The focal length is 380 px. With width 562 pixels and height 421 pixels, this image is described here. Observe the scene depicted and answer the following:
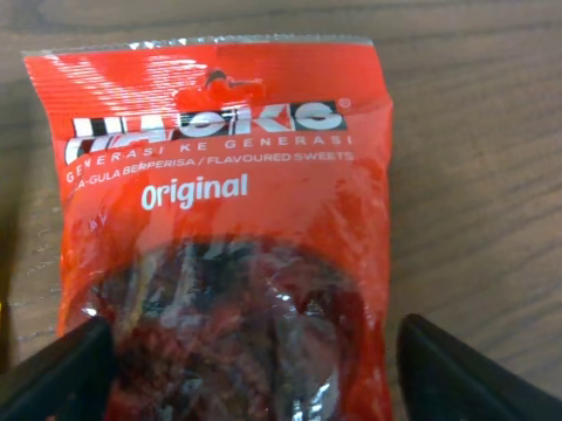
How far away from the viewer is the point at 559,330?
0.129 metres

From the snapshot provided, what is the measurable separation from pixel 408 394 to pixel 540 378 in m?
0.062

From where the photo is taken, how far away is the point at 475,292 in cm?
13.0

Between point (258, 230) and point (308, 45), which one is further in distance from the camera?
point (308, 45)

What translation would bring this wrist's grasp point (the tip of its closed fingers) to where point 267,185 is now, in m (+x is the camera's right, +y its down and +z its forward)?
(0.004, -0.041, 0.005)

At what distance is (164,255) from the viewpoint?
3.62 inches

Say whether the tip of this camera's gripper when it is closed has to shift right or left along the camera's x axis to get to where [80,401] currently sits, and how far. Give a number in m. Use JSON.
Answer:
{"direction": "left", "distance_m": 0.034}

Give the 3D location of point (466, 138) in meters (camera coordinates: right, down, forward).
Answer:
(0.069, -0.027, 0.148)

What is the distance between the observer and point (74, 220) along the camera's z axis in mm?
104

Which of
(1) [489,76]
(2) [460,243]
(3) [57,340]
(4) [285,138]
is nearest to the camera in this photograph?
(3) [57,340]

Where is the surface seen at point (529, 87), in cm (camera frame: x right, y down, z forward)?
(9.8, -4.9, 15.7)

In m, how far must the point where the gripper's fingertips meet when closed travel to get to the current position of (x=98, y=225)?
0.052

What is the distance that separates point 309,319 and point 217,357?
0.88 inches

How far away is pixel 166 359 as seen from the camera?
8.4 cm

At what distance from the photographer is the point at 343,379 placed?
8.6 cm

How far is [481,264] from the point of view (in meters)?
0.133

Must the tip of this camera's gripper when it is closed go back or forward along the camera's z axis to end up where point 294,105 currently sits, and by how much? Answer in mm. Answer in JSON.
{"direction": "forward", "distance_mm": 22}

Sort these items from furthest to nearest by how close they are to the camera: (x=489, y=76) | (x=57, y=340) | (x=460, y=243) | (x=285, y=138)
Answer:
(x=489, y=76) → (x=460, y=243) → (x=285, y=138) → (x=57, y=340)

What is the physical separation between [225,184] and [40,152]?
0.084m

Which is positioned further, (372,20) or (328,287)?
(372,20)

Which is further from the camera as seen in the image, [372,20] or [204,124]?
[372,20]

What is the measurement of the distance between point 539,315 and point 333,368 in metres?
0.084

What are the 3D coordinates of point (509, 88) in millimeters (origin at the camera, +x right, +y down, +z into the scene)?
(90, -48, 156)

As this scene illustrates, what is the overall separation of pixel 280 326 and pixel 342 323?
1.4 cm

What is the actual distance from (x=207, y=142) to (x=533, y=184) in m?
0.118

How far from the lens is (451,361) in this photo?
2.91 inches

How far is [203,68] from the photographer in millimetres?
116
